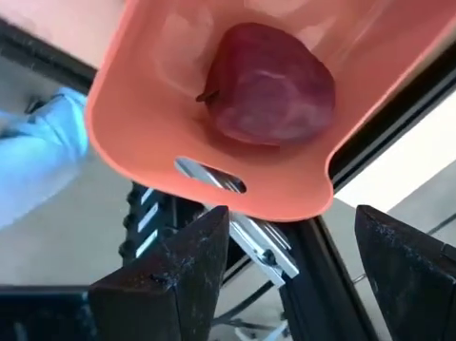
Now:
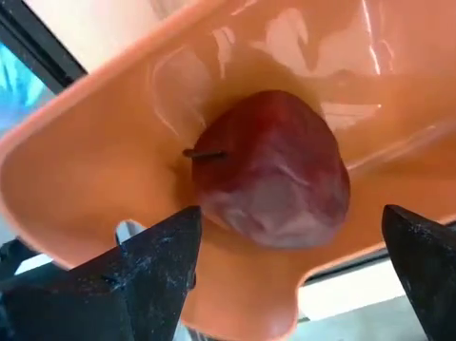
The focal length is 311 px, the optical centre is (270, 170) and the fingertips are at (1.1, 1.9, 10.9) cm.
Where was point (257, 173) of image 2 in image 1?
[246, 84]
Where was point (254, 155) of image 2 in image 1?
[238, 72]
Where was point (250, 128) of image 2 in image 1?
[229, 56]
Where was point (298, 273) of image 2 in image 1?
[322, 155]
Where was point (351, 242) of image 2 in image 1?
[350, 115]
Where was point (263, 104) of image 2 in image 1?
[231, 36]
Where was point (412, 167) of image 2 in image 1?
[378, 39]
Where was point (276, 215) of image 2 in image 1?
[275, 109]
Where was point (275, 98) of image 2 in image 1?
[238, 29]
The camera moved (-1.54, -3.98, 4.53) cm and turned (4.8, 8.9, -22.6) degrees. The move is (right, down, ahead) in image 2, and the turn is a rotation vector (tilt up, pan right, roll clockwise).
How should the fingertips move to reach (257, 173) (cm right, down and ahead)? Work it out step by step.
Same point in image 1: (246, 84)
Lens distortion: small
Corrected for the turn = (246, 84) rotated by (-4.8, -8.9, 22.6) degrees = (229, 98)
Parallax in y = 98 − 173 = -75 px
Pixels from centre = 98 − 170 = -72 px
Depth = (focal length × move down − pixels from centre × move ahead) ÷ parallax = (311 × (-3.98) − (-72) × 4.53) ÷ (-75) = (-1237.78 − (-326.16)) ÷ (-75) = -911.62 ÷ (-75) = 12.2 cm
Right of the camera = (x − centre x) × depth ÷ focal length = (257 − 270) × 12.2 ÷ 311 = -0.5 cm
Down from the camera = (y − centre y) × depth ÷ focal length = (173 − 170) × 12.2 ÷ 311 = 0.1 cm
Offset = (right, down, depth) − fingertips = (-0.5, 0.1, 12.2) − (1.1, 1.9, 10.9) = (-1.6, -1.8, 1.3) cm
Between the fingers? no
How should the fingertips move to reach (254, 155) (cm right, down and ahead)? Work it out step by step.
Same point in image 1: (238, 72)
Lens distortion: small
Corrected for the turn = (238, 72) rotated by (-4.8, -8.9, 22.6) degrees = (226, 84)
Parallax in y = 84 − 155 = -71 px
Pixels from centre = 84 − 170 = -86 px
Depth = (focal length × move down − pixels from centre × move ahead) ÷ parallax = (311 × (-3.98) − (-86) × 4.53) ÷ (-71) = (-1237.78 − (-389.58)) ÷ (-71) = -848.2 ÷ (-71) = 11.9 cm
Right of the camera = (x − centre x) × depth ÷ focal length = (254 − 270) × 11.9 ÷ 311 = -0.6 cm
Down from the camera = (y − centre y) × depth ÷ focal length = (155 − 170) × 11.9 ÷ 311 = -0.6 cm
Offset = (right, down, depth) − fingertips = (-0.6, -0.6, 11.9) − (1.1, 1.9, 10.9) = (-1.7, -2.5, 1.0) cm
Between the fingers? no
